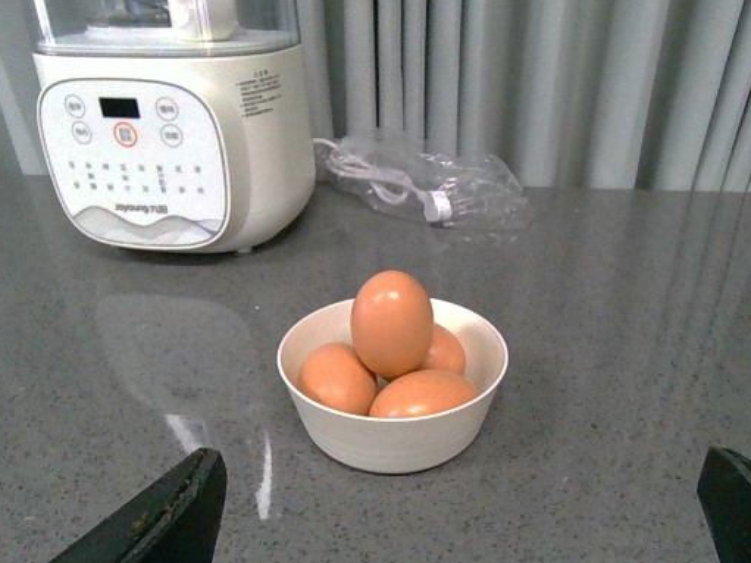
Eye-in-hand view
Query: In the camera's frame, what displacement brings the white bowl at [375, 444] to where the egg at [391, 312] is? Give left/right, up/down and forward/back. In metres, please.
Result: Right: 0.007m, up: 0.061m, forward: 0.012m.
Query: Would the egg turn out narrow enough for fingers spreading to 0.055m? True or false?
Result: True.
